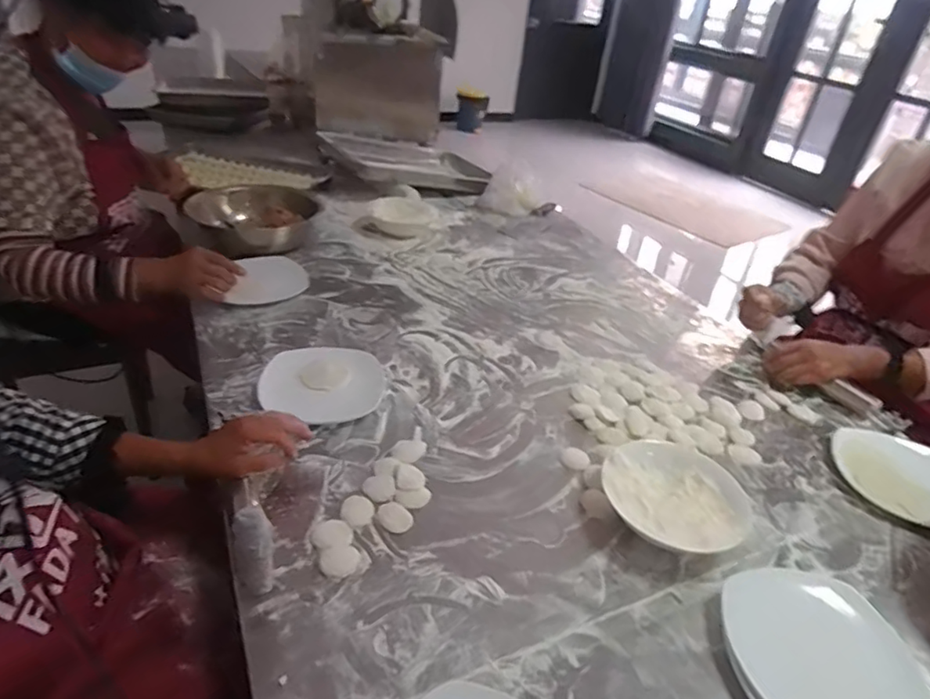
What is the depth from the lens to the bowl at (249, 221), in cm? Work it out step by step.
Edges: (185, 215), (318, 203)
True size across the view ≈ 30.0 cm
Size in pixels = sqrt((318 - 185)^2 + (215 - 203)^2) = 134 px
Focal length ≈ 590 px
Depth = focal length * true size / size in pixels = 590 * 30.0 / 134 = 132.1 cm
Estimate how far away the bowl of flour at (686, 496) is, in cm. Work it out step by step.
Edges: (601, 473), (752, 523)
True size across the view ≈ 19.8 cm
Size in pixels = sqrt((752 - 601)^2 + (523 - 473)^2) = 159 px
Depth = focal length * true size / size in pixels = 590 * 19.8 / 159 = 73.5 cm
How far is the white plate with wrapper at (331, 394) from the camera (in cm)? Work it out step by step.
Edges: (257, 385), (386, 385)
True size across the view ≈ 19.7 cm
Size in pixels = 386 - 257 = 129 px
Depth = focal length * true size / size in pixels = 590 * 19.7 / 129 = 90.1 cm
